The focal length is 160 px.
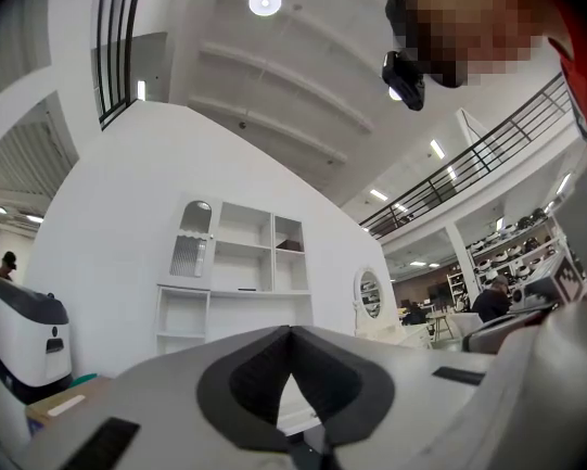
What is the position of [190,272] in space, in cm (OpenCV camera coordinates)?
(-55.6, 20.1, 76.9)

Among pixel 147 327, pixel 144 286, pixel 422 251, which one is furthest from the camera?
pixel 422 251

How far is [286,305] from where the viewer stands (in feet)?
3.91

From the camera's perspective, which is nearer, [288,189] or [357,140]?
[288,189]

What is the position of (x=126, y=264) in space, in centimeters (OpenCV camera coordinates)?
(-101.6, 16.1, 70.1)

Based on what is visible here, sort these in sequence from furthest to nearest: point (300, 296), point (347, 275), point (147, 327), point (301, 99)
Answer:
point (301, 99) → point (347, 275) → point (300, 296) → point (147, 327)

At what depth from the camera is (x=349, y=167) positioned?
4962 mm

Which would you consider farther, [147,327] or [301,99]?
[301,99]

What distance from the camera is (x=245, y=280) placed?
3.658 ft

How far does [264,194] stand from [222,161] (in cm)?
54.3

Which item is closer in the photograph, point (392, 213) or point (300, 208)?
point (300, 208)

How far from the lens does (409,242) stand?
3647 millimetres

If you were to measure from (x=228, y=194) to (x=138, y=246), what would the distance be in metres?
0.82

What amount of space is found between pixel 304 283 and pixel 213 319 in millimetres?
672

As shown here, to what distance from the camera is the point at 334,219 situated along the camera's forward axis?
2.04 metres

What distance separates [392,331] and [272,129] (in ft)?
14.55

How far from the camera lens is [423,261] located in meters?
5.53

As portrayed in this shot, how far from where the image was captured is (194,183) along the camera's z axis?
1198 mm

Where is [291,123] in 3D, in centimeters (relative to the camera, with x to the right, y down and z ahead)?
(-1.0, -273.3, 362.7)

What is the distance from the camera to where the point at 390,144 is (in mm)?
3861

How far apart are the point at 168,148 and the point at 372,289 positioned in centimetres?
262.3

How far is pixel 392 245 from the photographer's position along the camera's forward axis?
4.08m

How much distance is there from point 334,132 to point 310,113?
2.849 ft
